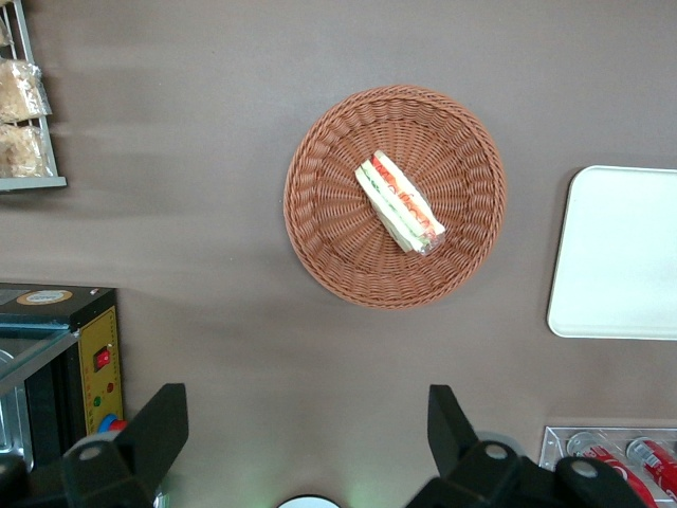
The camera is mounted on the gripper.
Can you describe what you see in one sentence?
A wrapped sandwich lies in a round woven basket on a grey surface, with a white tray, some drink cans in a clear holder, a black and yellow machine and a rack of wrapped packages around it.

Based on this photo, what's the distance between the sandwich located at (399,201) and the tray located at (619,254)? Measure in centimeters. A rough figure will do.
Around 38 cm.

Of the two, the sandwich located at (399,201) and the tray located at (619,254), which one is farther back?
The tray.

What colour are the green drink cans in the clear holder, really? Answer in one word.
Red

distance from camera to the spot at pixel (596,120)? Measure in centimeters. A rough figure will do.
Around 58 cm.

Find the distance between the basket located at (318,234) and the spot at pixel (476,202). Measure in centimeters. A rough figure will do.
Around 23 cm.

